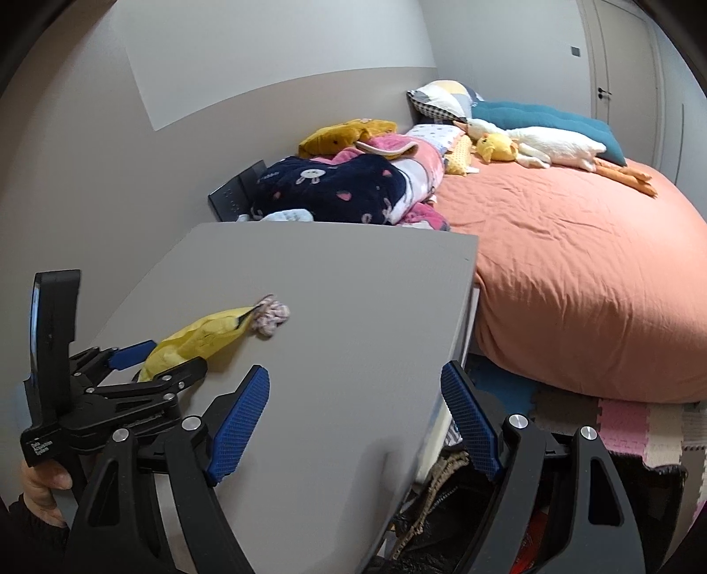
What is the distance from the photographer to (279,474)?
134mm

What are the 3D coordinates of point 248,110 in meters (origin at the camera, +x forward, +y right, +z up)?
(0.475, -0.243, 0.424)

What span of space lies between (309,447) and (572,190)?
46.44 inches

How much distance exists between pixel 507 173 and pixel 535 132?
1.348 ft

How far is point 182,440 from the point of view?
0.064 m

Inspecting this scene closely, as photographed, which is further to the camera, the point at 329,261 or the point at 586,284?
the point at 586,284

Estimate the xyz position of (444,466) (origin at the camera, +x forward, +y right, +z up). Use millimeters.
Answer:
(168, 68, -128)

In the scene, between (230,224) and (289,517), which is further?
(230,224)

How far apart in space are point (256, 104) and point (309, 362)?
0.616 meters

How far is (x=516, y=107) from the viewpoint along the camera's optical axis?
1.186m

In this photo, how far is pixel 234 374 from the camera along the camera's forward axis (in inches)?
7.65

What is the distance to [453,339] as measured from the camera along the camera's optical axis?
175 millimetres

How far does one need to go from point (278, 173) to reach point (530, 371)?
0.825 metres

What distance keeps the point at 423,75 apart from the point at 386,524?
7.317 feet

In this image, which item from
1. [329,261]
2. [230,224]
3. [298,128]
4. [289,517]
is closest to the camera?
[289,517]

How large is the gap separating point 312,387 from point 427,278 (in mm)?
125

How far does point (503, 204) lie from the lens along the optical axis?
2.484 feet

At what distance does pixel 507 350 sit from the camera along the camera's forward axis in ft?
2.162

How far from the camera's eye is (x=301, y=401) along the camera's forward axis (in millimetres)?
168

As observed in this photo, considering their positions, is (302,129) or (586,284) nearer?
(586,284)

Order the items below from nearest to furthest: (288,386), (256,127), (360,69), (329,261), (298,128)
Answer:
(288,386) < (329,261) < (256,127) < (298,128) < (360,69)

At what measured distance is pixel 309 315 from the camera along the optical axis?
0.724 ft

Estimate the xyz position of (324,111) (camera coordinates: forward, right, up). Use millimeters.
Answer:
(699, -95, 580)
